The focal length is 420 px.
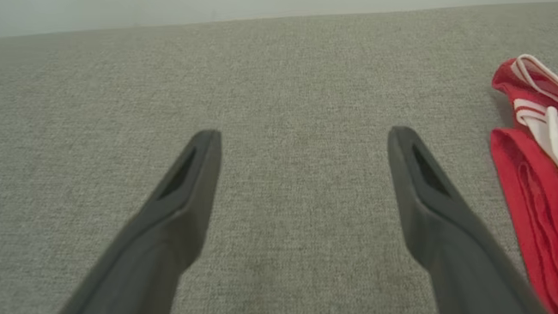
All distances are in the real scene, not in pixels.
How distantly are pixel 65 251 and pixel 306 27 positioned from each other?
23.7 cm

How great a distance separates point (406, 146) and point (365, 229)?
0.10m

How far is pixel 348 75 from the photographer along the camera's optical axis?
0.27m

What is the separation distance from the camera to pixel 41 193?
21.9 centimetres

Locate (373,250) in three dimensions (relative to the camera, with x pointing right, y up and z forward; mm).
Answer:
(39, -38, 178)

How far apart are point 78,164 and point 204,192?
16.3 centimetres

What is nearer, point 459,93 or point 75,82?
point 459,93

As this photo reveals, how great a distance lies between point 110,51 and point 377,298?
268 mm

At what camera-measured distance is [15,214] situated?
0.21m

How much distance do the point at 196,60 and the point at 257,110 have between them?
0.09m

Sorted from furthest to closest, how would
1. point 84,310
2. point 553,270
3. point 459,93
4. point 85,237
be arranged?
point 459,93, point 85,237, point 553,270, point 84,310

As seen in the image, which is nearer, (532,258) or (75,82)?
(532,258)

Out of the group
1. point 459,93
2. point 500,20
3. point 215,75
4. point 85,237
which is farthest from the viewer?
point 500,20

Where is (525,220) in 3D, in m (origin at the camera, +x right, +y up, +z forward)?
(0.105, -0.028, 0.176)

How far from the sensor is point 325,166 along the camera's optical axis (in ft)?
0.69

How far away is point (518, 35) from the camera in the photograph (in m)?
0.30

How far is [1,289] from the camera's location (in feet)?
0.61

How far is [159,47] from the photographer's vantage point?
12.99 inches

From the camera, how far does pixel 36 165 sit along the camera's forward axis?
0.23 m

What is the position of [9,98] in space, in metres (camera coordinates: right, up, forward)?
(-0.176, 0.039, 0.286)

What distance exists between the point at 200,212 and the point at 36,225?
0.15 metres

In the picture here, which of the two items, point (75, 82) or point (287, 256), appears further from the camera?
point (75, 82)

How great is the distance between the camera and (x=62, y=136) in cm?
24.9
